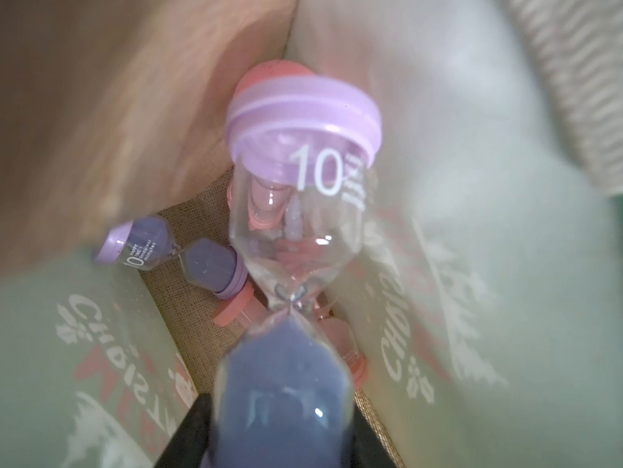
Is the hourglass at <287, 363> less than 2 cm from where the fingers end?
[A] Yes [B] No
[B]
